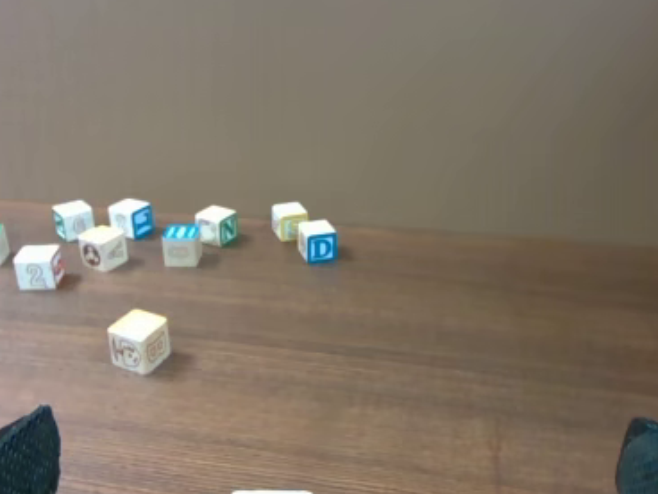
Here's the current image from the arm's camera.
how far sideways is the pale cube at 136,333 from the tool tip
(Unit: inches) Answer: 5.5 in left.
How far does the arm still need to advance before the fingertips are even with the pale cube at 136,333? (Unit: inches) Answer: 10.1 in.
